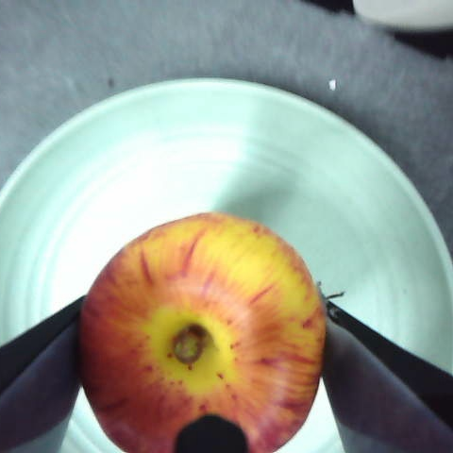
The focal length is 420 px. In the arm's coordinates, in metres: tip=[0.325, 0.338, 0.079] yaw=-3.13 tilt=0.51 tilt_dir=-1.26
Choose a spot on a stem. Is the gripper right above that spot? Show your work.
Stem: at (189, 345)
Where the gripper would land: (204, 307)
Offset right in the image ~ 0.001 m
Offset up in the image ~ -0.007 m
Image right, in the arm's axes = (cos(yaw), sin(yaw)) = (cos(-3.13), sin(-3.13)) = (-1.000, -0.012)
Image up, in the arm's axes = (-sin(yaw), cos(yaw)) = (0.012, -1.000)
Move = offset right * image right + offset up * image up = 0.001 * (-1.000, -0.012) + (-0.007) * (0.012, -1.000) = (-0.001, 0.007) m
Goal = tip + move = (0.325, 0.338) + (-0.001, 0.007) = (0.324, 0.345) m
Length of the move = sqrt((-0.001)**2 + 0.007**2) = 0.007 m
Lined up (within 0.02 m)? 0.007 < 0.02, so yes
